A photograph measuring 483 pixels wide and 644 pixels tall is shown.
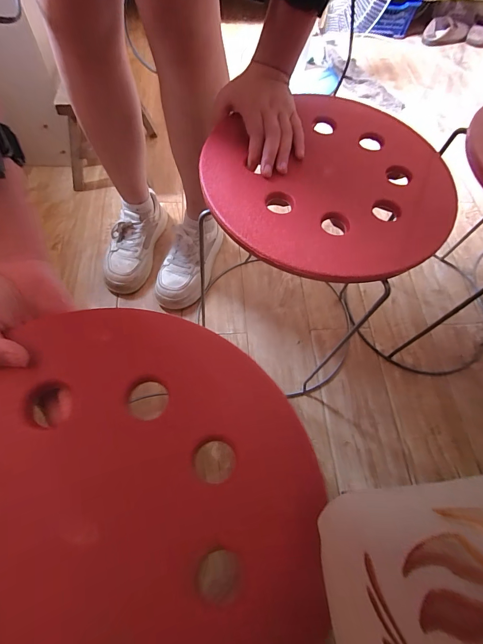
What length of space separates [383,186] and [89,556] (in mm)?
435

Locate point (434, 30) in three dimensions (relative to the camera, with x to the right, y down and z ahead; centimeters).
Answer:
(83.8, -126.6, 137.0)

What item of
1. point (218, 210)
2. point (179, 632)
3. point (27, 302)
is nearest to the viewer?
point (179, 632)

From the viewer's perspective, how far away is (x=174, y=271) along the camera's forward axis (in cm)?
70.7

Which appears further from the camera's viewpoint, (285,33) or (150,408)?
(285,33)

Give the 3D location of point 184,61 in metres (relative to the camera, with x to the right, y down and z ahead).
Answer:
(-0.074, -0.340, 0.412)

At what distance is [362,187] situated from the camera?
37.7cm

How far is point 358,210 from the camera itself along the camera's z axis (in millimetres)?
362

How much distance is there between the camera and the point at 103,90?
18.43 inches

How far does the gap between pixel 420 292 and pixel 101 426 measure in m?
0.81

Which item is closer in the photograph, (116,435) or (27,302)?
(116,435)

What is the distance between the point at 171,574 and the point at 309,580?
0.08 meters

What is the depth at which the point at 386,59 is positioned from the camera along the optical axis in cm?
128.8

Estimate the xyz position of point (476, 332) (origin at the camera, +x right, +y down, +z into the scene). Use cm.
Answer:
(58.0, 2.6, 77.9)

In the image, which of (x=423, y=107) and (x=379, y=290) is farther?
(x=423, y=107)

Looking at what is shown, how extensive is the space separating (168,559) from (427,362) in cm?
71.7

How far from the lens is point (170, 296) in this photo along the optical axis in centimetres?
70.2

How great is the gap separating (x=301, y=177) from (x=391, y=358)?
0.50 metres

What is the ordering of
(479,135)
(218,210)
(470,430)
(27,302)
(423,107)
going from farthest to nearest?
(423,107), (470,430), (479,135), (218,210), (27,302)

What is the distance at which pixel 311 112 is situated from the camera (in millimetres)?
428

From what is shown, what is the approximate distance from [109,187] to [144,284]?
1.152 feet

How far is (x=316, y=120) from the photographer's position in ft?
1.42

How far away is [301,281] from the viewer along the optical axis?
800mm
